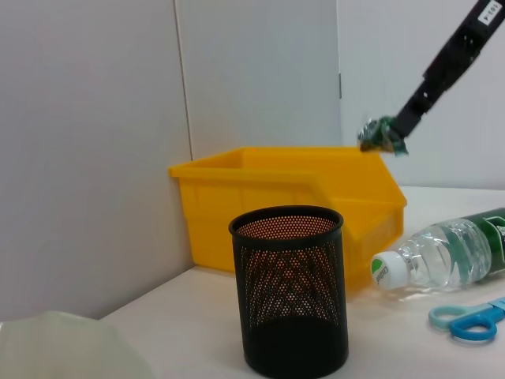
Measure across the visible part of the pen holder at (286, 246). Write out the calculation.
Real size ≈ 7.4 cm
Opposite edges: (238, 294), (344, 290)
Size in the image = sqrt((344 - 238)^2 + (294 - 290)^2) = 106 px
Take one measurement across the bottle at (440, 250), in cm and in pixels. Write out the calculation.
Real size ≈ 5.7 cm
Opposite edges: (434, 224), (448, 286)
Size in the image = sqrt((448 - 434)^2 + (286 - 224)^2) = 64 px
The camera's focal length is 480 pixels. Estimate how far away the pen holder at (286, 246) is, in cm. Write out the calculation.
Depth = focal length * real size / size in the image = 480 * 7.4 / 106 = 33.5 cm
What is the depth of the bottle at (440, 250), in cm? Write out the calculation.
Depth = focal length * real size / size in the image = 480 * 5.7 / 64 = 42.8 cm
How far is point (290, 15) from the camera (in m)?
0.71
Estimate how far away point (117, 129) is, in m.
0.47
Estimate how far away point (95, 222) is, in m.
0.45
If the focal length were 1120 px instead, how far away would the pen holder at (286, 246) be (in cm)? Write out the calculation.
Depth = focal length * real size / size in the image = 1120 * 7.4 / 106 = 78.2 cm
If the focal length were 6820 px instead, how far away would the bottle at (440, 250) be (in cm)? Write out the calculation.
Depth = focal length * real size / size in the image = 6820 * 5.7 / 64 = 607.4 cm
